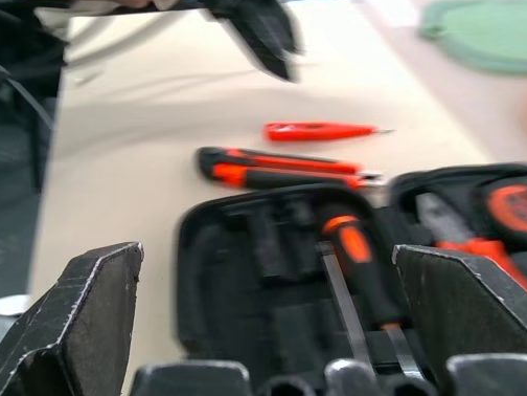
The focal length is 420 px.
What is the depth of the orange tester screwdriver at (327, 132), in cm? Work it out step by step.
Real size ≈ 12.4 cm
Endpoints: (264, 132), (391, 132)
Size in pixels = 391 - 264 = 127 px
Distance = focal length · real size / size in pixels = 420 · 12.4 / 127 = 41.0 cm
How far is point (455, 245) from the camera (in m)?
0.270
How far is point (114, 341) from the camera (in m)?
0.079
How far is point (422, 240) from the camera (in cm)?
27.6
